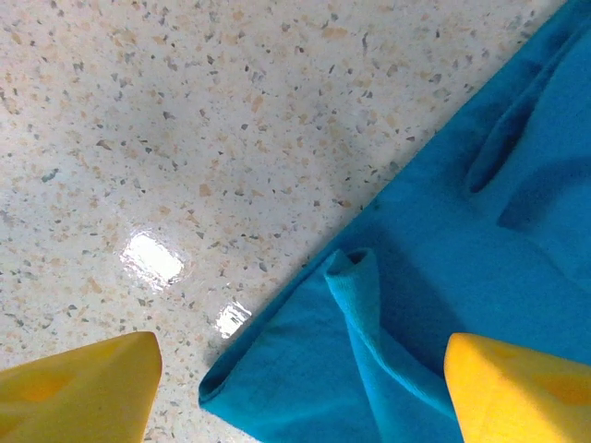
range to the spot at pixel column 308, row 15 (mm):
115
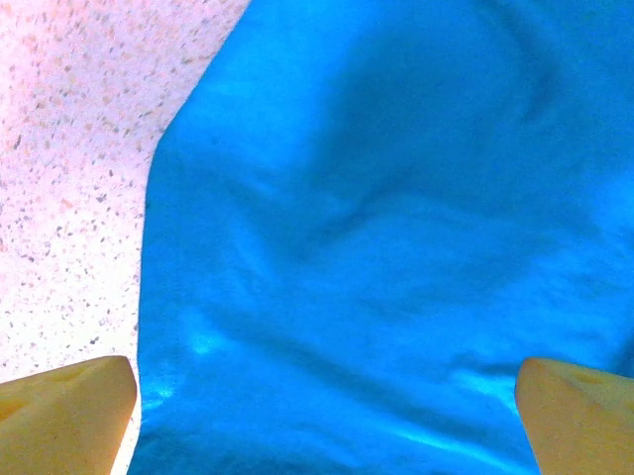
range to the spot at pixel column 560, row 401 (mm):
77
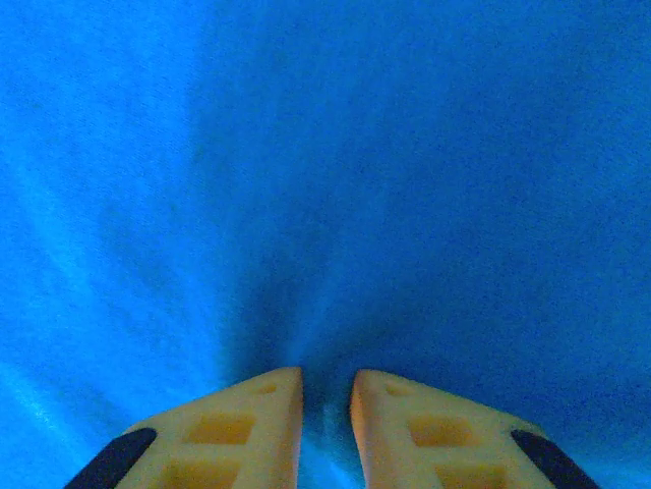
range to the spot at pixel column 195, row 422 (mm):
67
